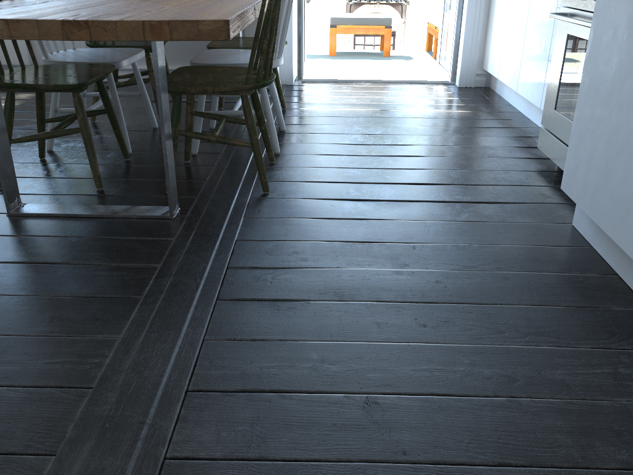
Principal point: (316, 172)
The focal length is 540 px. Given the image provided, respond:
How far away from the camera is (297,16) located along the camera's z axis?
12.7 ft

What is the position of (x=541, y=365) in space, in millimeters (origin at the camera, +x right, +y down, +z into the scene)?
(530, 456, 1284)

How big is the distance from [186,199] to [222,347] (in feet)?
3.02

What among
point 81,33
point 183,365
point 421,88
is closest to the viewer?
point 183,365

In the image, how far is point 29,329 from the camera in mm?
1391

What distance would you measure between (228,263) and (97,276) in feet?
1.27

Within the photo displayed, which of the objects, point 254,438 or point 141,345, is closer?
point 254,438

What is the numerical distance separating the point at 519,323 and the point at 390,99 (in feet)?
8.03

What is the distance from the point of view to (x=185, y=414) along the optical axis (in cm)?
114

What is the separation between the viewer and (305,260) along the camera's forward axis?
1722 millimetres

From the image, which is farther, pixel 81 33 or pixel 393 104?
pixel 393 104

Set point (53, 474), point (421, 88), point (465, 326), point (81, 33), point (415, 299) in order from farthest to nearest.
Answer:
point (421, 88) > point (81, 33) > point (415, 299) > point (465, 326) > point (53, 474)

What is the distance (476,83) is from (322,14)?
8.36 metres

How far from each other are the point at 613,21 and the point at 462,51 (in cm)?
247

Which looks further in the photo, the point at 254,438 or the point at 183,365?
the point at 183,365

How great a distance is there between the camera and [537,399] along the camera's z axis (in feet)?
3.88

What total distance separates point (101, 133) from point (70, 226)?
113 cm

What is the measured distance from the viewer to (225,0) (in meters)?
2.38

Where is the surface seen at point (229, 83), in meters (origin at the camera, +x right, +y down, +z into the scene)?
(-0.33, -0.34, 2.09)

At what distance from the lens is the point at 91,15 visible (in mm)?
1756

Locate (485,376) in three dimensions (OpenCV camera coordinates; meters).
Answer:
(0.39, 0.47, 1.25)

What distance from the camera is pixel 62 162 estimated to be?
2527 millimetres

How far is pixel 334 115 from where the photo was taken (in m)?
3.33
